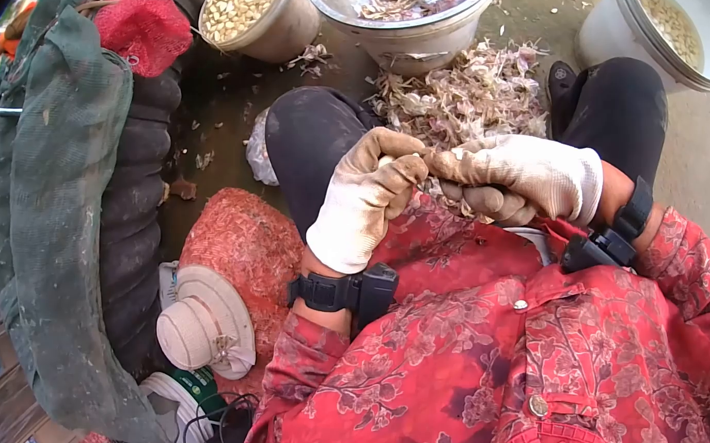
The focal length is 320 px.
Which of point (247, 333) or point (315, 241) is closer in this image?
point (315, 241)

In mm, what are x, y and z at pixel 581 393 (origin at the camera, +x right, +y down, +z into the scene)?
(117, 91, 118)

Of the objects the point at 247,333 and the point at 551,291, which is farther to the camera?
the point at 247,333

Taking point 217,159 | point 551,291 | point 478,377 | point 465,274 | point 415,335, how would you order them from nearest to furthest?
1. point 478,377
2. point 551,291
3. point 415,335
4. point 465,274
5. point 217,159

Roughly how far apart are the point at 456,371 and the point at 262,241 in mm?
641

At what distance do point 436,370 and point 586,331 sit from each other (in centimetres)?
9.8

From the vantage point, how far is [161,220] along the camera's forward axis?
42.27 inches

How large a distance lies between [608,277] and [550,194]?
78 millimetres

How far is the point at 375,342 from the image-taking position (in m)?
0.239

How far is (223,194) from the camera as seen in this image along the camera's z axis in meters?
0.841

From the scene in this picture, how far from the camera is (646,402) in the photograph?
0.095 m

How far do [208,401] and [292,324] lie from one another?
0.727 meters

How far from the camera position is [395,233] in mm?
365

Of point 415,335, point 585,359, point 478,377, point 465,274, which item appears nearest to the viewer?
point 585,359

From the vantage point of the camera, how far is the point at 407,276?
332 mm

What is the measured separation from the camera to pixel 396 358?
8.35 inches

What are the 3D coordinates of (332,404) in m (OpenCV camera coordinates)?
(-0.021, 0.130, 0.202)

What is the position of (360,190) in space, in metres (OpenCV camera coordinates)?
(0.005, -0.026, 0.271)

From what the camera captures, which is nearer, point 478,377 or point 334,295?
point 478,377

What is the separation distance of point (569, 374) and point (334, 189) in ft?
0.772

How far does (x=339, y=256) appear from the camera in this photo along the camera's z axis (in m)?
0.290

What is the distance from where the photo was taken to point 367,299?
1.008 feet

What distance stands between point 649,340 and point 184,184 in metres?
1.176
